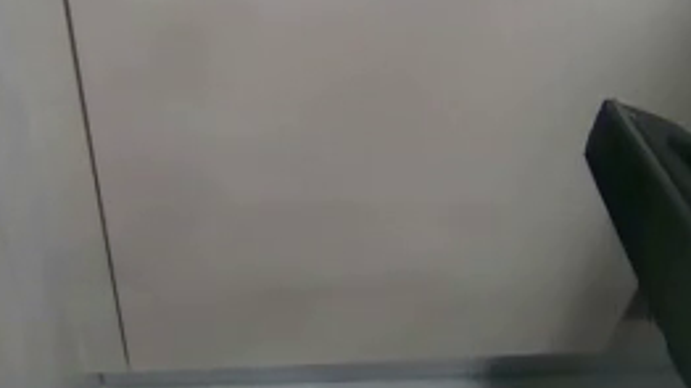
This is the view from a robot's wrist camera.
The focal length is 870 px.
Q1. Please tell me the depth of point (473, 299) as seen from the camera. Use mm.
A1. 690 millimeters

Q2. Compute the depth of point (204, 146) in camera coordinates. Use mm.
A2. 531 millimeters

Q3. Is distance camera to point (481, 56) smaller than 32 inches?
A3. yes

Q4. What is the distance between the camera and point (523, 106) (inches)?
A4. 21.5 inches

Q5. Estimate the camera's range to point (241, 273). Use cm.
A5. 63.0 centimeters

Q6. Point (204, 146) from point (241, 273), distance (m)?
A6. 0.133 meters

